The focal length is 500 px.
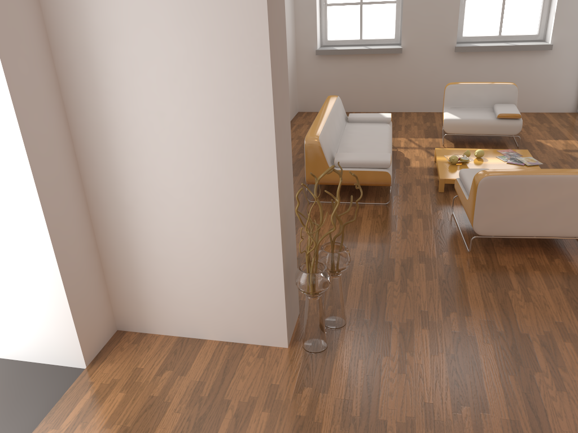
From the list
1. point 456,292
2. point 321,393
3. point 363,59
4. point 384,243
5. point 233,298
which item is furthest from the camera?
point 363,59

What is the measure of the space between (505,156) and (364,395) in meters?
3.78

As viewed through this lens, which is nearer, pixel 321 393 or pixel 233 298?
pixel 321 393

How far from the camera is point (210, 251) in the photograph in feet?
9.17

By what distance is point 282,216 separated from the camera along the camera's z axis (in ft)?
8.74

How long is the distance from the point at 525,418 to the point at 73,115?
8.95 ft

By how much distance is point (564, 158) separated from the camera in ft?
18.8

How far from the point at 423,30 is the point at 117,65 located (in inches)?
243

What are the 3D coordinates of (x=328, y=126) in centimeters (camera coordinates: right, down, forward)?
(41, -94, 520)

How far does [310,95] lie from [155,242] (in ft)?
19.6

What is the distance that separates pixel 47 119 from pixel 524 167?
446 cm

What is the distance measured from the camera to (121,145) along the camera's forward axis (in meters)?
2.63

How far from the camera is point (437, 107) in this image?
7949 mm

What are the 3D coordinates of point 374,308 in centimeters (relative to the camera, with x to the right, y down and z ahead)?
(56, 60, 329)

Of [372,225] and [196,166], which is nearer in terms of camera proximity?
[196,166]

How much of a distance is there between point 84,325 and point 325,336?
1.39m

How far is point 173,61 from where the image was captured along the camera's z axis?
2.38 metres

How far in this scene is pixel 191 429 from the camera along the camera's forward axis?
2455 millimetres

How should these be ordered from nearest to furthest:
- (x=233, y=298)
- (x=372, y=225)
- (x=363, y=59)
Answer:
1. (x=233, y=298)
2. (x=372, y=225)
3. (x=363, y=59)

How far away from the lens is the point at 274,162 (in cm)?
248

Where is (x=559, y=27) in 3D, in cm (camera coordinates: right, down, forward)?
(385, -269, 713)

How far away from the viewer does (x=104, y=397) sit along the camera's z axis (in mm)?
2675
